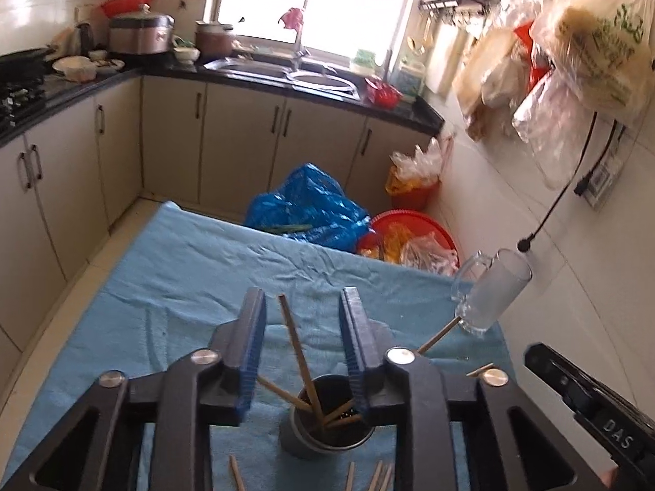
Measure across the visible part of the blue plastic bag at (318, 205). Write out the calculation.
Real size ~ 29.1 cm
Endpoints: (268, 192), (369, 219)
Apparent size = sqrt((369 - 268)**2 + (219 - 192)**2) = 105 px
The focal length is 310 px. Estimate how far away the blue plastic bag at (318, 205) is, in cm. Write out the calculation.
Depth = focal length * real size / apparent size = 310 * 29.1 / 105 = 85.9 cm
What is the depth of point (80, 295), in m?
1.071
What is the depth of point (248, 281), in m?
0.485
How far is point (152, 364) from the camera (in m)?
0.329
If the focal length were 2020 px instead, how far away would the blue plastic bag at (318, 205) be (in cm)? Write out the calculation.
Depth = focal length * real size / apparent size = 2020 * 29.1 / 105 = 559.8 cm
